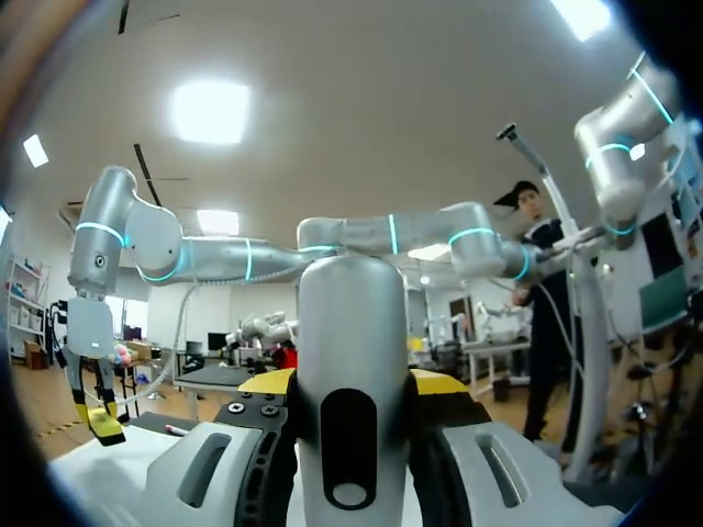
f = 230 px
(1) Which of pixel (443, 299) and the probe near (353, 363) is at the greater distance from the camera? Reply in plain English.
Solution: Pixel (443, 299), it's more distant.
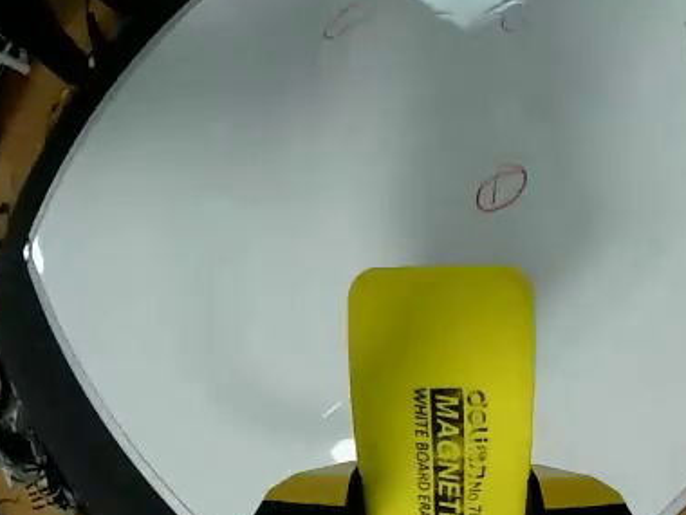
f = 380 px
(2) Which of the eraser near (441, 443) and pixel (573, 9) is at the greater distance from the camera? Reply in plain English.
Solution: Pixel (573, 9), it's more distant.
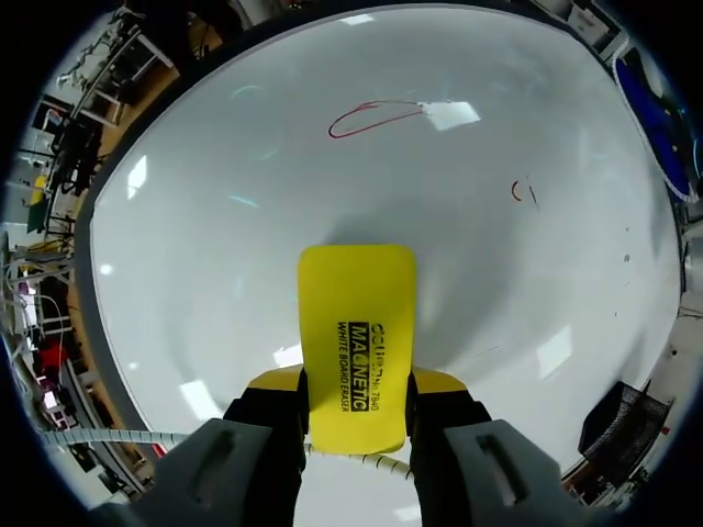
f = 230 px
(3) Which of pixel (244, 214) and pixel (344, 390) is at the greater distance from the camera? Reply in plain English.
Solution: Pixel (244, 214), it's more distant.
